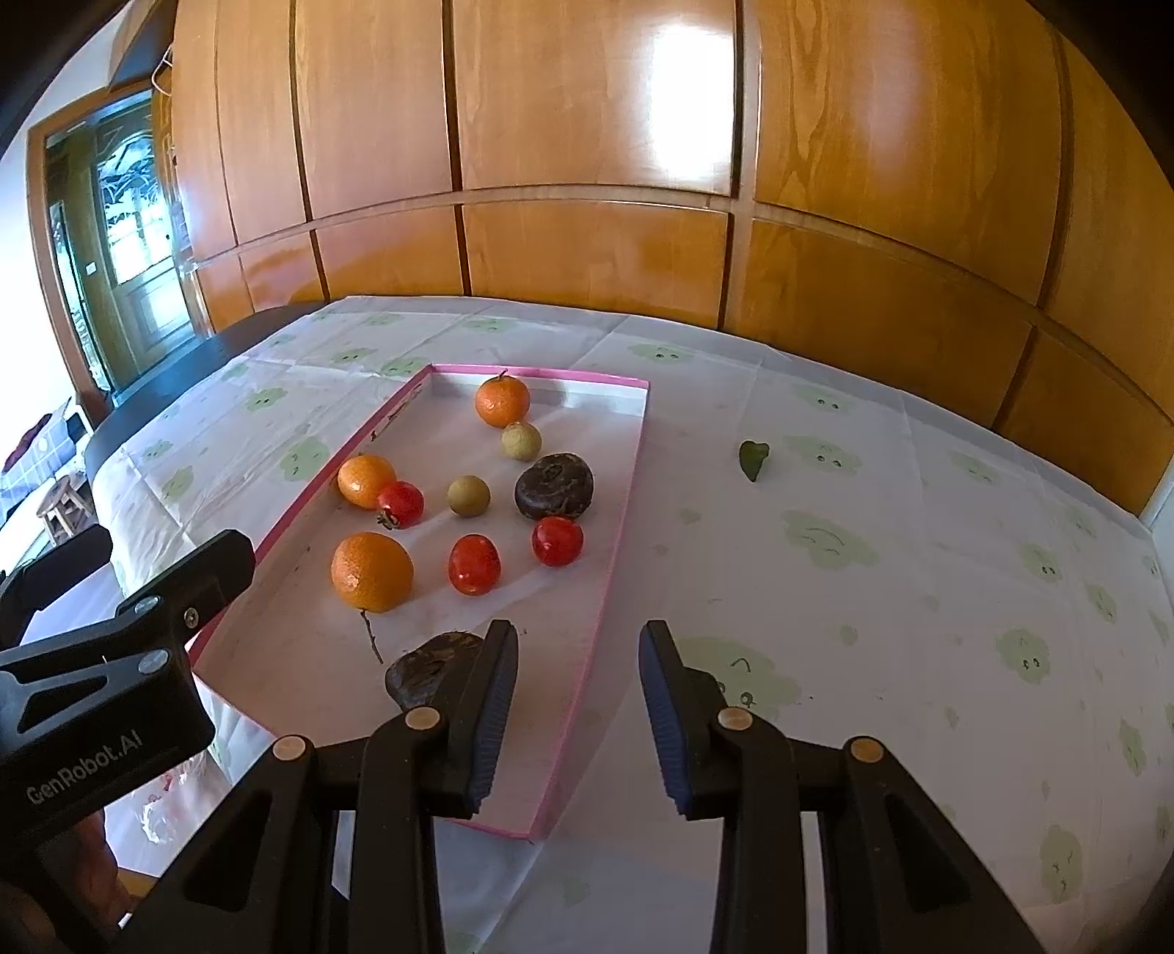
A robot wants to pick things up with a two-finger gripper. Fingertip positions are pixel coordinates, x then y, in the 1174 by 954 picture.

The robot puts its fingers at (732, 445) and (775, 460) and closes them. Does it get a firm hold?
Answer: Yes

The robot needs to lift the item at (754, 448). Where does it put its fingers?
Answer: [[729, 430], [782, 491]]

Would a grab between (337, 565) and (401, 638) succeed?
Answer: Yes

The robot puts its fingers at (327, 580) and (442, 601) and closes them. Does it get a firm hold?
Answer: Yes

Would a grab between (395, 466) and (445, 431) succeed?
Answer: No

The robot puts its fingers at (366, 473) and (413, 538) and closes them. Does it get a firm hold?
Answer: Yes

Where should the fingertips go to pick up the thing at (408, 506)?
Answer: [[357, 527], [415, 478]]

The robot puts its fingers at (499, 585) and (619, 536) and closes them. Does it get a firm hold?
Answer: No

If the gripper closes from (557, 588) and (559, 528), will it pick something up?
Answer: Yes

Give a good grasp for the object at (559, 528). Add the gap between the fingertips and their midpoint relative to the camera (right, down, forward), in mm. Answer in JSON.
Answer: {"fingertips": [[520, 566], [597, 547]], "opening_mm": 42, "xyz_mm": [-10, 23, 238]}

